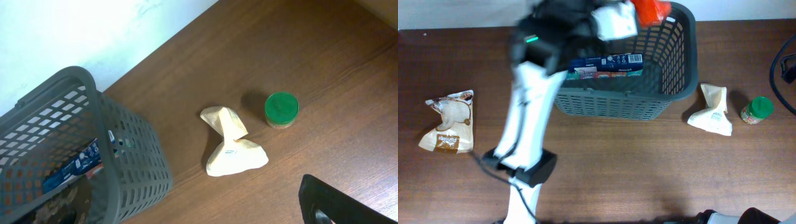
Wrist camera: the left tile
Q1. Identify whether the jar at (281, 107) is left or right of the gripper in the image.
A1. right

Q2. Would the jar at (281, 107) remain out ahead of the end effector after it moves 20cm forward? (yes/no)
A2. yes

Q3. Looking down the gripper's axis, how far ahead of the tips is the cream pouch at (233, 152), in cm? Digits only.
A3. 29.5

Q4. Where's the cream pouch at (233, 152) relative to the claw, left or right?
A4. right

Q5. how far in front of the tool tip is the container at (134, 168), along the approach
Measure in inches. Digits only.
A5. 8.3

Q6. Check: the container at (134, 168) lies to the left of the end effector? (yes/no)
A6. yes

